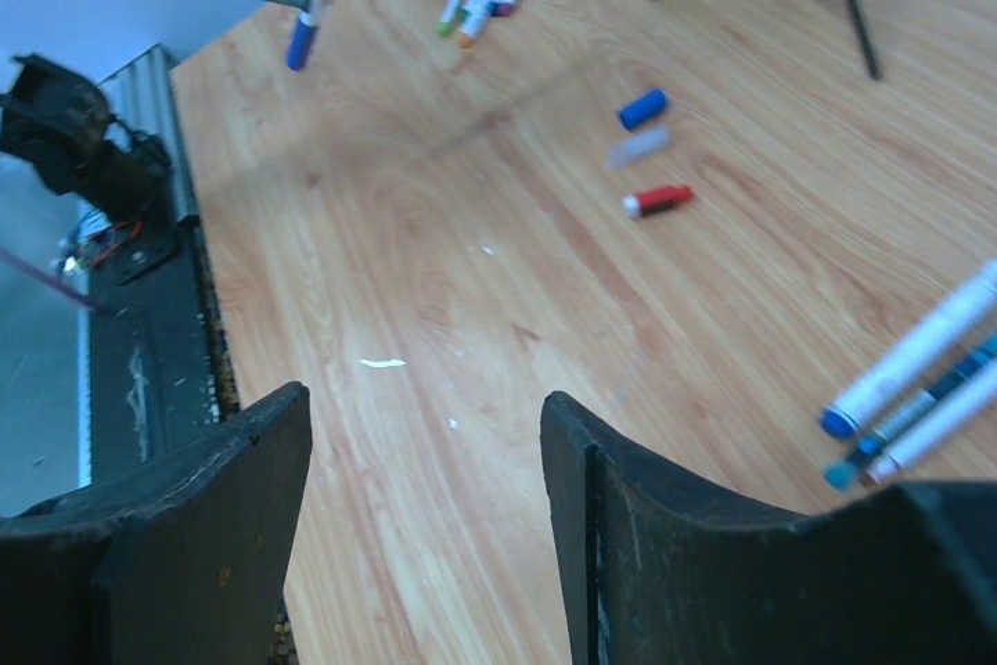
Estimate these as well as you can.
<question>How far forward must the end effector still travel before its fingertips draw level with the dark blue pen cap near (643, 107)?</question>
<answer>30 centimeters</answer>
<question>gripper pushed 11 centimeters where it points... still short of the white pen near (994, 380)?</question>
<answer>No</answer>
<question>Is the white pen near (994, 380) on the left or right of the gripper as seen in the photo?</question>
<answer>Right</answer>
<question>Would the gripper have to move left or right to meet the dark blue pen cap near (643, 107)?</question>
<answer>Right</answer>
